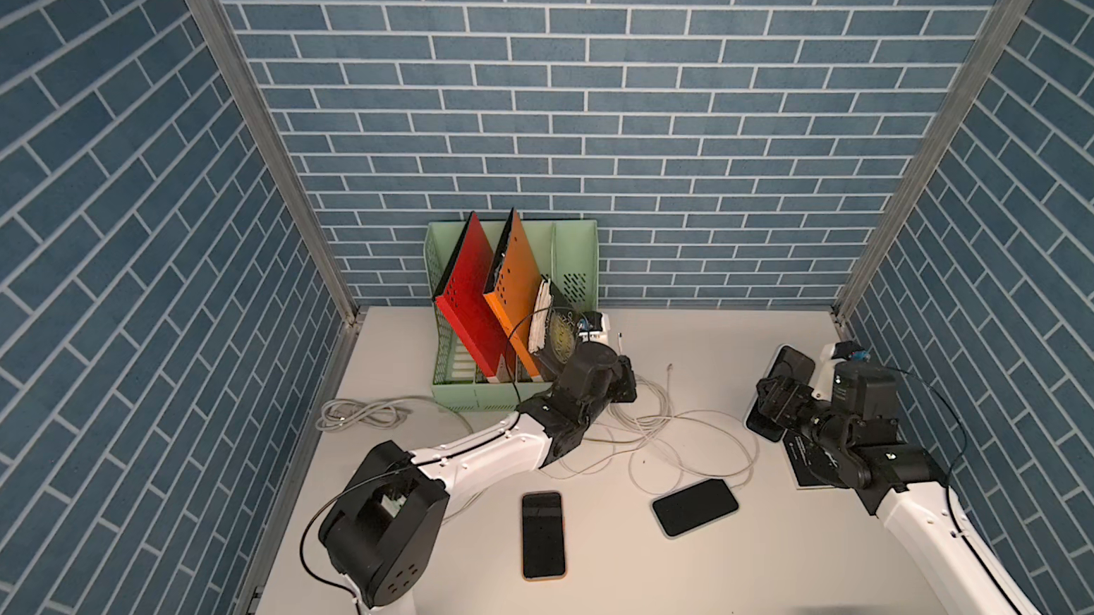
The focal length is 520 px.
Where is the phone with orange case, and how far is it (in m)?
(542, 513), 0.891 m
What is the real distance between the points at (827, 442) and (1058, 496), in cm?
37.0
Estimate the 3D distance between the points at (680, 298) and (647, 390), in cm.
28.9
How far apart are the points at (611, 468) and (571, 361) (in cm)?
37.8
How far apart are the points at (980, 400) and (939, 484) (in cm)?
44.1
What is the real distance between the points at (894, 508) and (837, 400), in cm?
14.1
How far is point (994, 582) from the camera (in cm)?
45.1
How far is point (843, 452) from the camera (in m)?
0.59
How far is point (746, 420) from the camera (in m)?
0.80
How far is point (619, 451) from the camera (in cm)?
99.5
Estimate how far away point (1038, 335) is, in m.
0.75
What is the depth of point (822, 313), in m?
1.24
